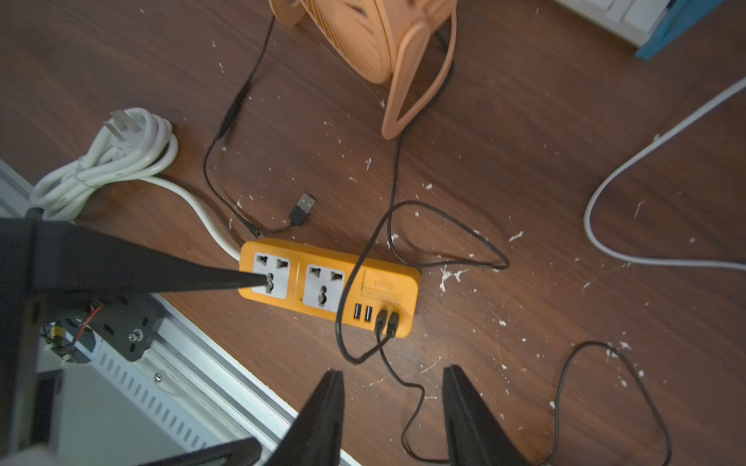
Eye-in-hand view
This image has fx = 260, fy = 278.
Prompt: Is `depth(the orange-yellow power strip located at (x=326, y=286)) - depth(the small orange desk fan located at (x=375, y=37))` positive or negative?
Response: Positive.

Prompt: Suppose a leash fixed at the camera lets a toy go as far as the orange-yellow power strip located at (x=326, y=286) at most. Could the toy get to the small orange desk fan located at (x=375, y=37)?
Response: Yes.

